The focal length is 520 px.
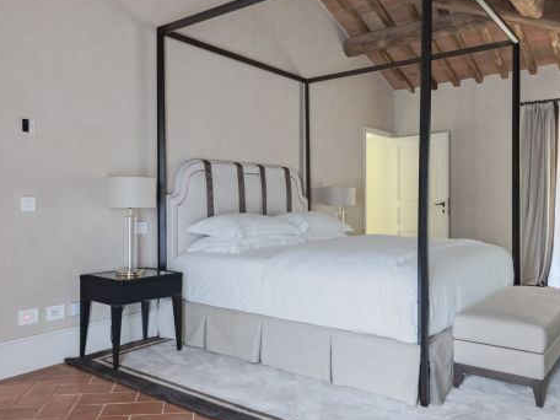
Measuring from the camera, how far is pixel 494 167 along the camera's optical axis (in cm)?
687

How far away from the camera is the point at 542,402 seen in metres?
2.59

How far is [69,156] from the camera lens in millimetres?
3578

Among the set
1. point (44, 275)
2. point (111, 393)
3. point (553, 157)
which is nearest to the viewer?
point (111, 393)

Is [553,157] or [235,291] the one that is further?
[553,157]

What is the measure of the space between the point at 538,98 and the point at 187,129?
4.63 m

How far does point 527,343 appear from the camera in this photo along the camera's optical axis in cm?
258

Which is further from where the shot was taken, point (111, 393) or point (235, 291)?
point (235, 291)

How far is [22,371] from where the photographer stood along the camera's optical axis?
3.29 m

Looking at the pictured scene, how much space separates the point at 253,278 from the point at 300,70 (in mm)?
3224

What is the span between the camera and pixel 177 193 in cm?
417

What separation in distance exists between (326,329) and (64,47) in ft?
8.35

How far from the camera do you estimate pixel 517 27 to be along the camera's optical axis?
5.68 metres

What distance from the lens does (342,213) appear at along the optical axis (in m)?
6.40

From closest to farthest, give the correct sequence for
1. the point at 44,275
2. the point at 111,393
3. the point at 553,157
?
the point at 111,393 < the point at 44,275 < the point at 553,157

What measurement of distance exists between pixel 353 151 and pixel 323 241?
2.89 metres

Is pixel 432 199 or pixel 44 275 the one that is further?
pixel 432 199

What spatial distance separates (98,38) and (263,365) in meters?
2.54

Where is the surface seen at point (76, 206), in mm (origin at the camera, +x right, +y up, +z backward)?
(-1405, 16, -3634)

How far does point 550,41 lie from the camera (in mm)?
5970

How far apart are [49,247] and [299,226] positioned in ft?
6.35

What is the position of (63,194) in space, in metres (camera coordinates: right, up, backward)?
(-1.46, 0.10, -3.56)

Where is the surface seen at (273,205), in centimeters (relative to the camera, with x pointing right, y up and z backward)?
(-6, 3, -507)
